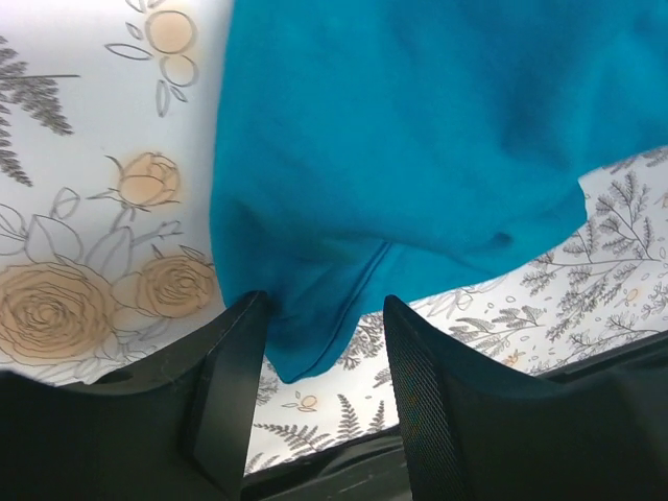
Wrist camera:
Say whether the arm needs to shift left or right to align with the blue cloth near (407, 145). -> right
